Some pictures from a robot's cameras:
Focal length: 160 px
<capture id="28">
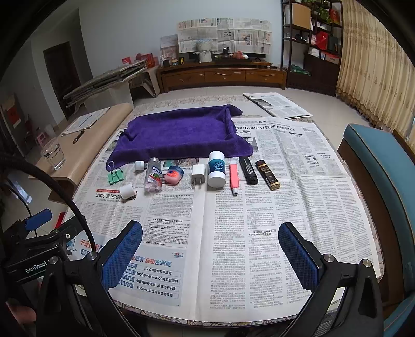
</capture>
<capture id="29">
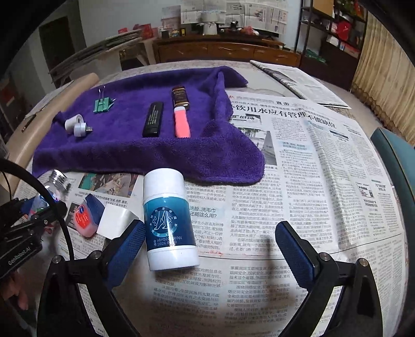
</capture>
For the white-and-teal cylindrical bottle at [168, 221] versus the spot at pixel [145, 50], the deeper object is the spot at pixel [145, 50].
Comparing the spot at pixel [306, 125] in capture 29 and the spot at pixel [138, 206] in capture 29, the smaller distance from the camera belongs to the spot at pixel [138, 206] in capture 29.
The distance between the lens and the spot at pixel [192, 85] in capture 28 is 2003 mm.
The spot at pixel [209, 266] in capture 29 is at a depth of 111 mm.
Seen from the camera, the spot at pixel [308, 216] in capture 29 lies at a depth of 130 mm.
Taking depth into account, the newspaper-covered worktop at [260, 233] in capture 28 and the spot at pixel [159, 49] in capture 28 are 2748 mm apart.
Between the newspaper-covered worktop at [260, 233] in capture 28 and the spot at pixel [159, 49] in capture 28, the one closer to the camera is the newspaper-covered worktop at [260, 233] in capture 28.
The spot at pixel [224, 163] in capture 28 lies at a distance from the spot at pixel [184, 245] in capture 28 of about 179 mm.
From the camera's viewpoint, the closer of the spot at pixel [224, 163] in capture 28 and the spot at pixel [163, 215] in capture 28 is the spot at pixel [163, 215] in capture 28.
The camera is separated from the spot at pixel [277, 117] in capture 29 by 217 mm.
